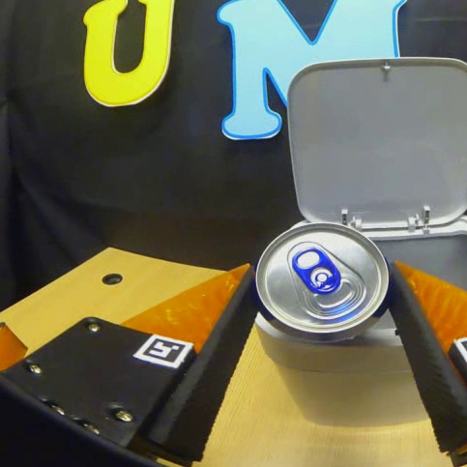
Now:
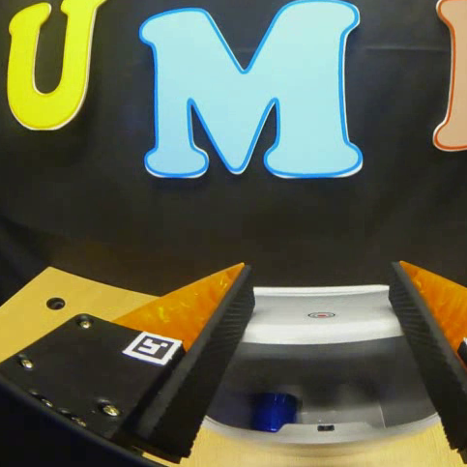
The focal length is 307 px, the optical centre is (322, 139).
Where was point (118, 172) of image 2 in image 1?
[192, 140]
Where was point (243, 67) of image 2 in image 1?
[311, 40]
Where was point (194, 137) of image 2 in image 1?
[269, 102]
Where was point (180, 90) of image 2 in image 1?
[256, 61]
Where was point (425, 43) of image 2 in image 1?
[465, 16]
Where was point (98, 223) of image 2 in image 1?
[167, 193]
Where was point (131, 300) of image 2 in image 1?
[190, 276]
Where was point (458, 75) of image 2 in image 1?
out of view
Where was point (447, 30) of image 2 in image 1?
out of view
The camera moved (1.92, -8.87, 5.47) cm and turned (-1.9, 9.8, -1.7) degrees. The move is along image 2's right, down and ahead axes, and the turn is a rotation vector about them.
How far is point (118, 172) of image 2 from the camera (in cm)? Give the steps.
Match in image 1: (192, 140)
Lens distortion: too large to triangulate
Depth by eye ≈ 45.0 cm
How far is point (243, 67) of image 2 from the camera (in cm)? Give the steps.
Match in image 1: (311, 40)
Lens distortion: too large to triangulate
Depth by eye ≈ 42.0 cm
